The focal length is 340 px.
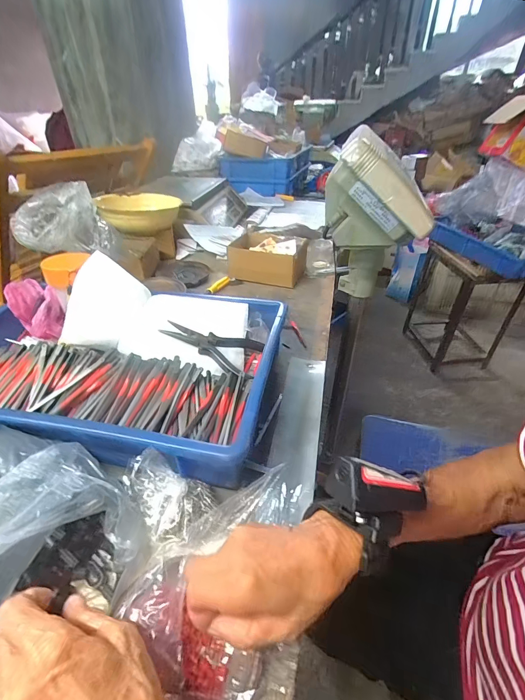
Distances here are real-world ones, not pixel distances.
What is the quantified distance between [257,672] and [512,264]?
125.7 centimetres

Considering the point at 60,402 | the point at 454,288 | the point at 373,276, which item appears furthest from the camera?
the point at 454,288

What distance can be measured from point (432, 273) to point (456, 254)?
55.7cm

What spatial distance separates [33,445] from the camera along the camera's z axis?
0.32 m

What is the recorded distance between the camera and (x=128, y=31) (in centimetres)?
95.2

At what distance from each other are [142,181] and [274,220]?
437mm

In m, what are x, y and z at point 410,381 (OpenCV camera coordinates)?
(0.614, 0.134, 1.406)

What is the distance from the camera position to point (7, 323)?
49.6cm

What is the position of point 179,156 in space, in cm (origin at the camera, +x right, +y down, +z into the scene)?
(-30.3, -70.6, 123.2)

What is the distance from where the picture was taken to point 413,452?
996 mm

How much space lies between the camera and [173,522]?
11.91 inches

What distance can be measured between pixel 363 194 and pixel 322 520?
387mm

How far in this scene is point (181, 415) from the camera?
0.36 m

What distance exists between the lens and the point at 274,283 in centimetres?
70.2

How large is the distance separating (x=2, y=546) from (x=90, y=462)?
0.10 m

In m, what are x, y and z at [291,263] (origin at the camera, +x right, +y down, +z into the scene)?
(0.056, -0.168, 0.657)

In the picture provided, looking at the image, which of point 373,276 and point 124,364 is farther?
point 373,276

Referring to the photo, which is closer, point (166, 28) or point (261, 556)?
point (261, 556)

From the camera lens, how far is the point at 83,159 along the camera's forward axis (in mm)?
887

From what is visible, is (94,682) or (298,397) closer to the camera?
(94,682)

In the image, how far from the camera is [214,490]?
0.34 metres

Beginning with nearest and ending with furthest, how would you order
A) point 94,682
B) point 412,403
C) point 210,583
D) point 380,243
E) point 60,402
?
point 94,682 → point 210,583 → point 60,402 → point 380,243 → point 412,403

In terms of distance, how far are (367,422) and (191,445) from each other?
878mm
